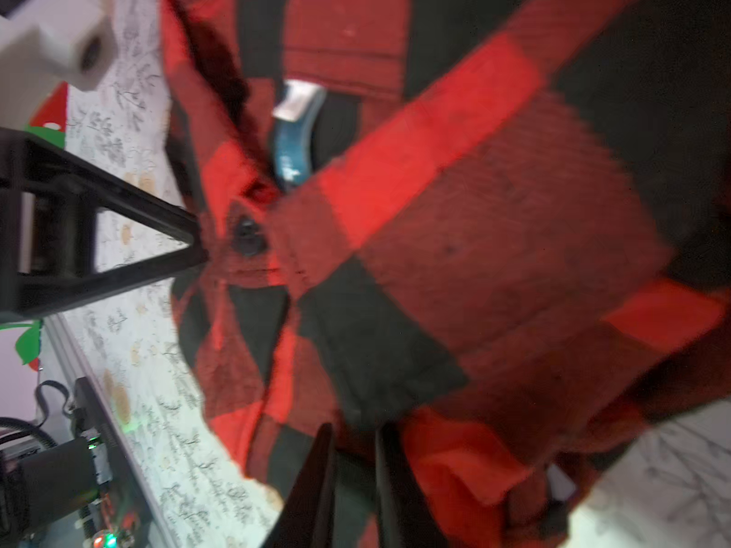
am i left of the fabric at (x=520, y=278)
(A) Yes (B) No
A
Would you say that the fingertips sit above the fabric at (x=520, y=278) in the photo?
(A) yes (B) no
B
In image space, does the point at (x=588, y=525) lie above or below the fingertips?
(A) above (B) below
B
